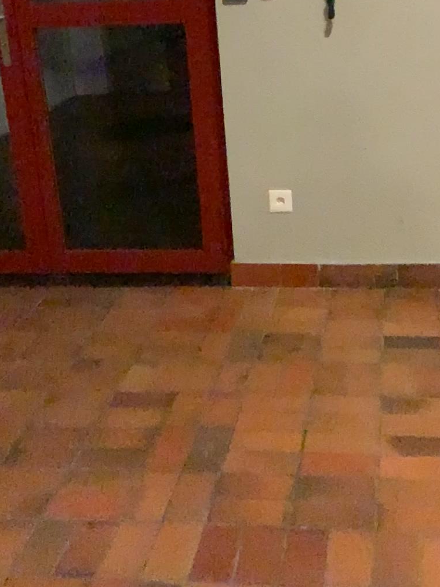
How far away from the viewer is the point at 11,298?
3691 millimetres

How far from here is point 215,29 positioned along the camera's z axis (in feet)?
10.6

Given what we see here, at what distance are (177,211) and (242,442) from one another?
2.04m

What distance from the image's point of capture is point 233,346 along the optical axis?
3.14 metres

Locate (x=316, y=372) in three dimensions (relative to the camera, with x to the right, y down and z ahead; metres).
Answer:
(0.30, 0.25, 2.92)

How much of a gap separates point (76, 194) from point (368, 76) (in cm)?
194

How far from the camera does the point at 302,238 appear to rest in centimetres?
350

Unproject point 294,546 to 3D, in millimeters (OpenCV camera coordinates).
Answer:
(172, 576, 2165)

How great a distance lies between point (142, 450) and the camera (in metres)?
2.59

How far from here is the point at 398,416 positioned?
2.64 meters

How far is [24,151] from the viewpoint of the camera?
364cm

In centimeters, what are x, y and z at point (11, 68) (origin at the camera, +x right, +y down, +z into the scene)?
(-81, -87, 354)

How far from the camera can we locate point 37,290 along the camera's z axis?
3.76 meters

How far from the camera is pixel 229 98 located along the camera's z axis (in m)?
3.33
